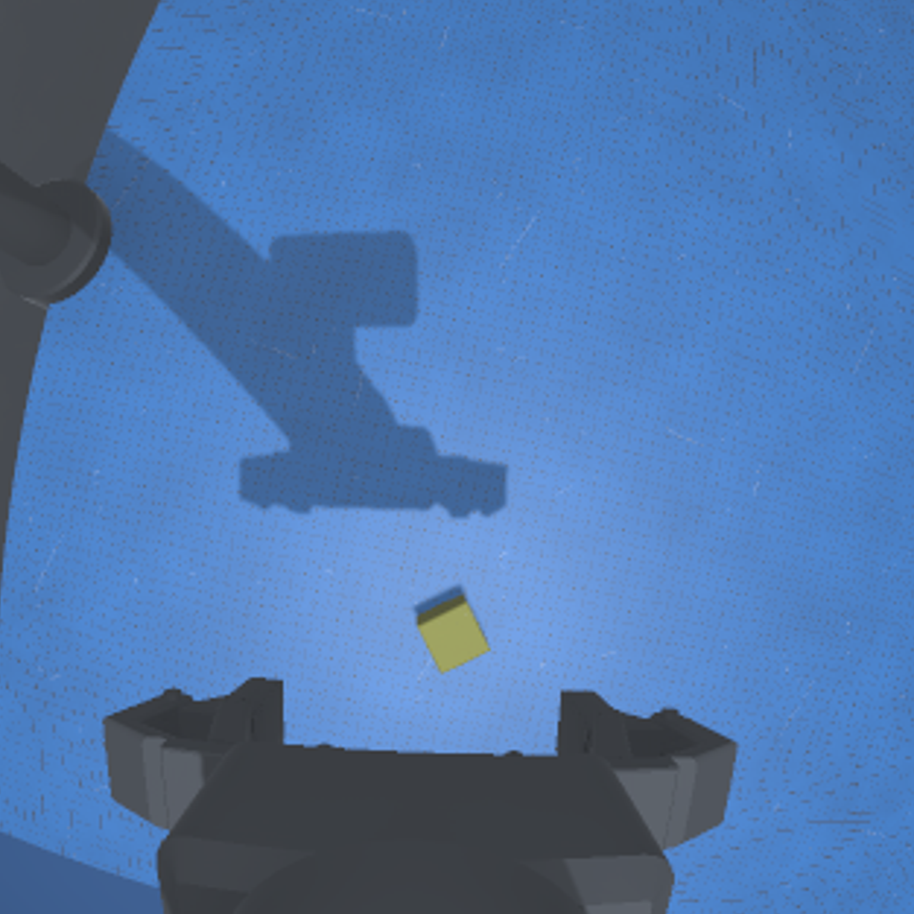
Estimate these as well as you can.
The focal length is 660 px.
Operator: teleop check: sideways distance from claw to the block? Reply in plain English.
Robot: Seen from the wrist camera, the block is offset from the fingertips by 1.4 centimeters right.
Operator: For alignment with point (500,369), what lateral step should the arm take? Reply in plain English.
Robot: The left/right displacement of point (500,369) relative to the tool tip is 4.6 centimeters right.
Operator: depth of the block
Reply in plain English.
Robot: Relative to the camera, the block sits at a depth of 37.9 centimeters.
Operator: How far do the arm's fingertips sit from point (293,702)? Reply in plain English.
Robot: The gap from the gripper tips to point (293,702) is around 26.4 centimeters.
